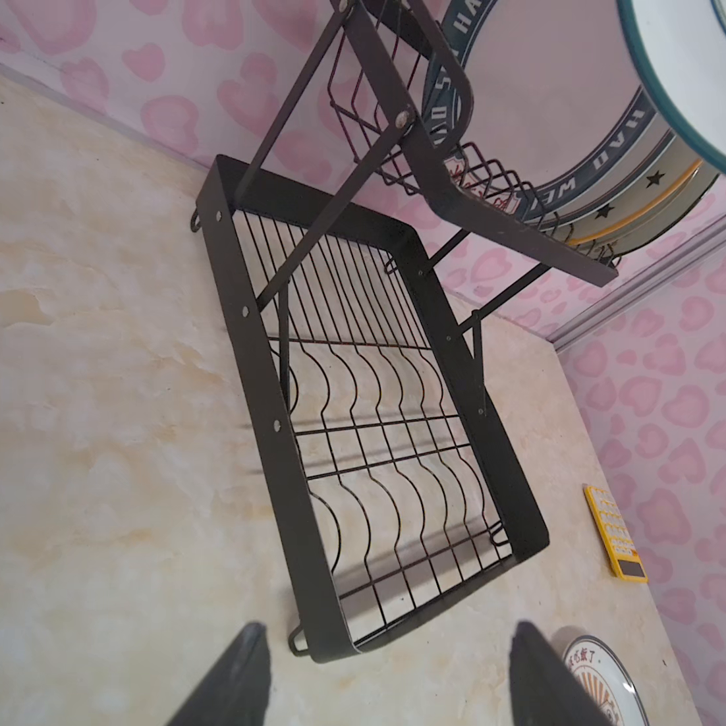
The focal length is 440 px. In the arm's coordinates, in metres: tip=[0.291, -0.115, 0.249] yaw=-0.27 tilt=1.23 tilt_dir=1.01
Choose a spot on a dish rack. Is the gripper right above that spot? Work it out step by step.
Dish rack: pixel (405, 508)
Going straight down, the gripper lands at: (107, 723)
Gap right in the image: about 0.207 m
Gap up in the image: about 0.168 m
Image right, in the arm's axes = (cos(yaw), sin(yaw)) = (cos(-0.27), sin(-0.27)) = (0.964, -0.267)
Image up, in the arm's axes = (-sin(yaw), cos(yaw)) = (0.267, 0.964)
Move = gap right * image right + gap up * image up = 0.207 * (0.964, -0.267) + 0.168 * (0.267, 0.964) = (0.244, 0.107) m
Goal = tip + move = (0.291, -0.115) + (0.244, 0.107) = (0.535, -0.008) m
Distance to move = sqrt(0.244^2 + 0.107^2) = 0.266 m
Lined up (within 0.02 m)? 0.266 >= 0.02, so no
